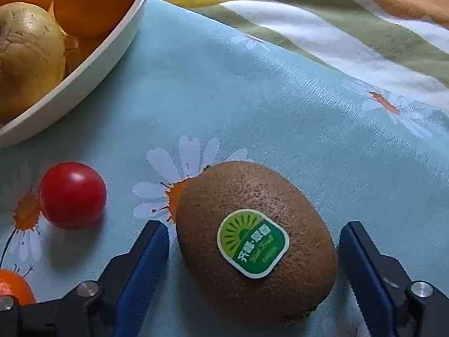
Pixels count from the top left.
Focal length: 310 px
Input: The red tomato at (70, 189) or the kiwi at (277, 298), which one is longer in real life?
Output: The kiwi.
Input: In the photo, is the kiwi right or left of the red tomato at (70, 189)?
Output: Right.
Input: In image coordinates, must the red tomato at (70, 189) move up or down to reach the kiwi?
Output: Down.
